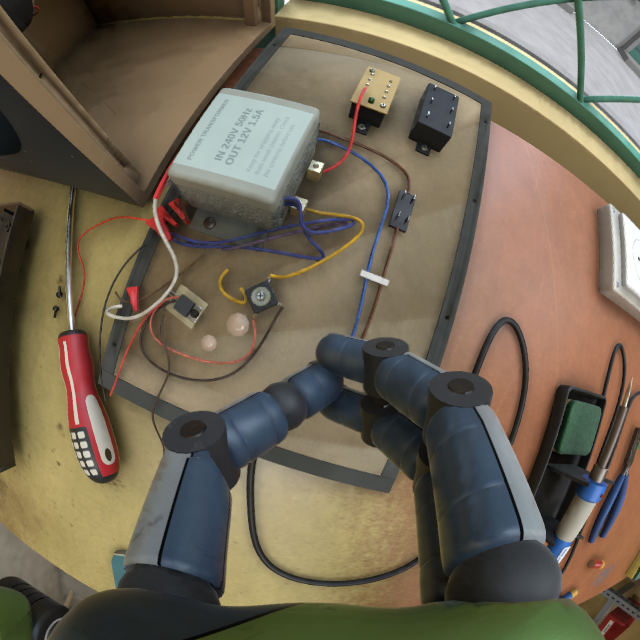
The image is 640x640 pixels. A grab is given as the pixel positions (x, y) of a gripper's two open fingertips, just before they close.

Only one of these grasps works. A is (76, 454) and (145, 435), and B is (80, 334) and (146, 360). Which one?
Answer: A

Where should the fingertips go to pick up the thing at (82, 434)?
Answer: [[64, 409], [127, 390]]

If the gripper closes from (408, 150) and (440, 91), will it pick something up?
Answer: Yes

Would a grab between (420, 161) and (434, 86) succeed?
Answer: Yes

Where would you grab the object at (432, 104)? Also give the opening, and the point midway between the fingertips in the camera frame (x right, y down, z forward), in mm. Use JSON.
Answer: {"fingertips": [[401, 109], [459, 136]], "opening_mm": 49, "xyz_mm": [83, -148, 184]}

